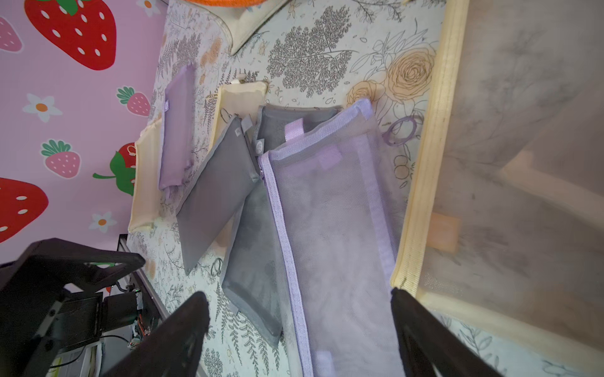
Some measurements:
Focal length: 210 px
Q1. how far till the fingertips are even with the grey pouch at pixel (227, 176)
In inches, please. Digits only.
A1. 8.1

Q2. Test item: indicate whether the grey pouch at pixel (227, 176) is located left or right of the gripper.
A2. left

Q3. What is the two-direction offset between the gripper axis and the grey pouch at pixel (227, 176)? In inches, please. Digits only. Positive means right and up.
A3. [-4.0, -1.3]

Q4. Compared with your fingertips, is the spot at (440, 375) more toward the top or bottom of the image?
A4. bottom

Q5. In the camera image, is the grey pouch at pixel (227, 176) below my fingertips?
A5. no

